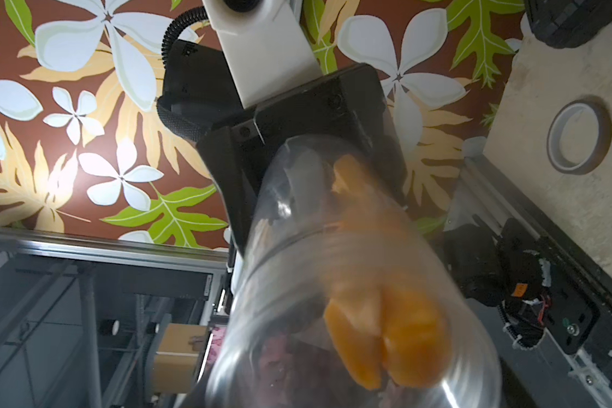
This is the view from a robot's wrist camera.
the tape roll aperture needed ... 8.5 centimetres
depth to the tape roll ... 48.2 centimetres
